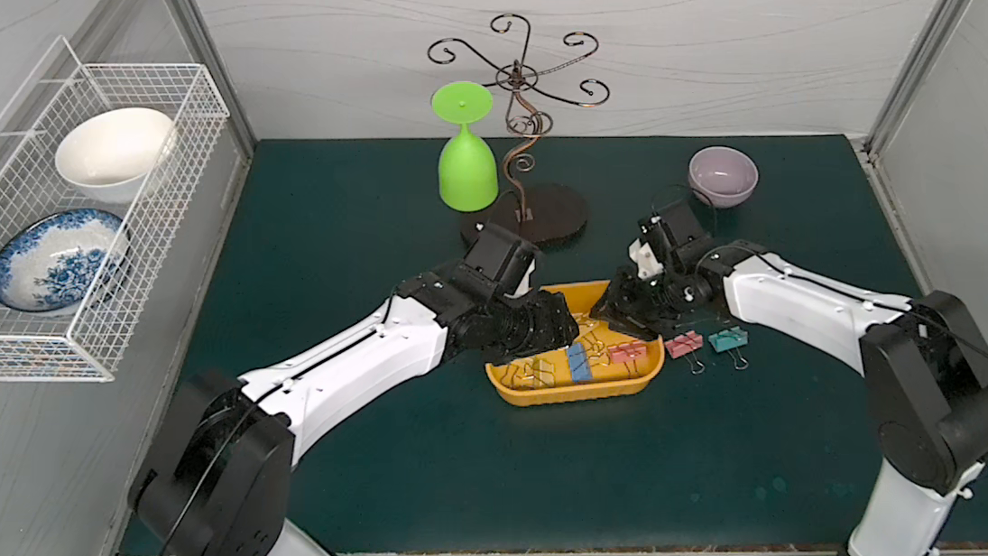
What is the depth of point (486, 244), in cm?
68.2
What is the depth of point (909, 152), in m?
1.212
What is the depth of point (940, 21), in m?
1.051
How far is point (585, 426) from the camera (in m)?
0.911
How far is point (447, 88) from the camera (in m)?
0.830
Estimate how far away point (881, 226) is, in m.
1.146
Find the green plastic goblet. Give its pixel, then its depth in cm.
(468, 177), 88.5 cm
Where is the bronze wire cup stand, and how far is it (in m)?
(527, 118), 0.948 m
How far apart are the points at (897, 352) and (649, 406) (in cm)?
47.7
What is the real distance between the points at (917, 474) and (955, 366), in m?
0.094
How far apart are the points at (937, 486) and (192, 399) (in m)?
0.543
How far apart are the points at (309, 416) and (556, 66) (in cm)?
56.3
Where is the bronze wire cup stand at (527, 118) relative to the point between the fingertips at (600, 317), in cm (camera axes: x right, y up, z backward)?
-10.3, 28.2, -1.6
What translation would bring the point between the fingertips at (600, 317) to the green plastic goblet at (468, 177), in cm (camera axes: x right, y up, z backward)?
-18.1, 19.5, 4.6
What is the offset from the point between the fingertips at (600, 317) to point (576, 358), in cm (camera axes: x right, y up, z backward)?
-3.4, -6.2, -1.3
